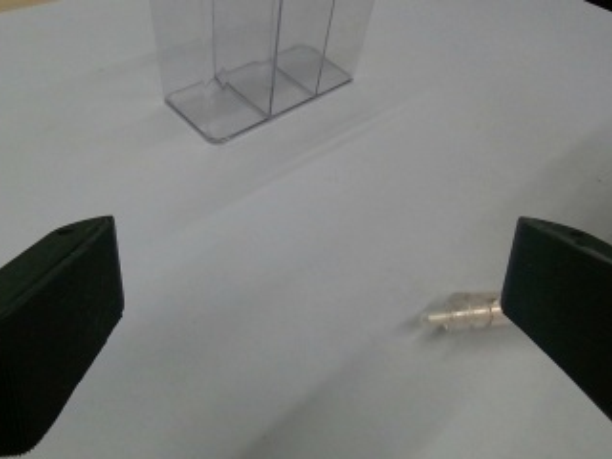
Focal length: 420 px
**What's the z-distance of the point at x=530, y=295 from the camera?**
0.092 metres

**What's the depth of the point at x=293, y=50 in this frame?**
0.236 metres

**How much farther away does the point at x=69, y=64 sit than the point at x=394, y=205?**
0.041 metres

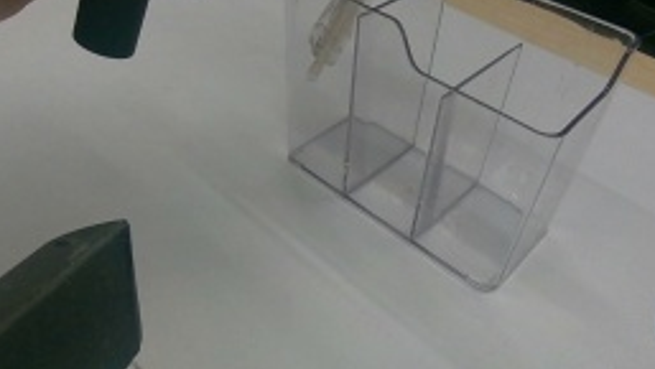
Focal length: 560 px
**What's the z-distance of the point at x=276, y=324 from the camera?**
0.221 metres

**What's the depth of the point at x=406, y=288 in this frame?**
0.235 metres

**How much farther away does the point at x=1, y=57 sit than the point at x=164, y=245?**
0.104 metres

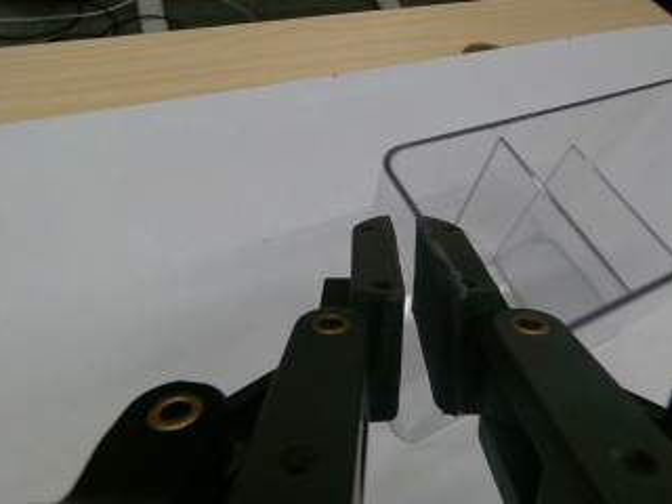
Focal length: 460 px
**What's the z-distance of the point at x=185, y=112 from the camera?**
0.265 metres

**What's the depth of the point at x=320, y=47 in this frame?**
0.344 metres

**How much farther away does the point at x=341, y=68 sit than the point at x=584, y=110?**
0.185 metres

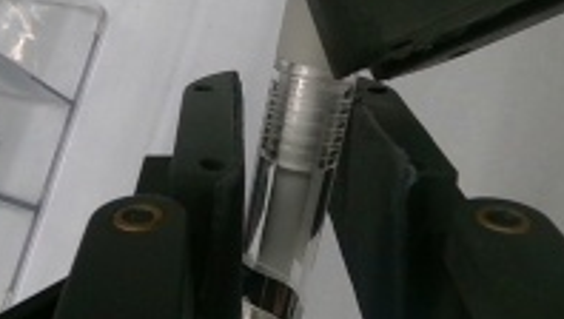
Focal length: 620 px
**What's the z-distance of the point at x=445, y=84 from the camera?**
0.205 metres

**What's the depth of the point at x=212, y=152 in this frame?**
0.084 metres

